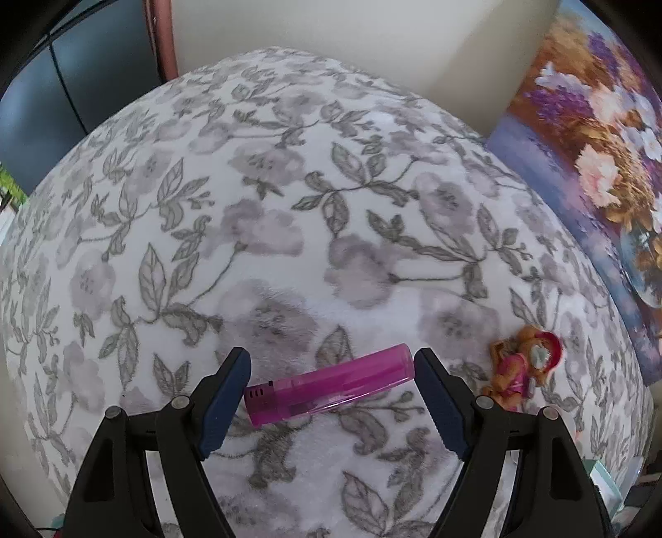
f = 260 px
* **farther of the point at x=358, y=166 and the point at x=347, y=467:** point at x=358, y=166
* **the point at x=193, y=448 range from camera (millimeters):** 50
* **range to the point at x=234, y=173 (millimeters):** 199
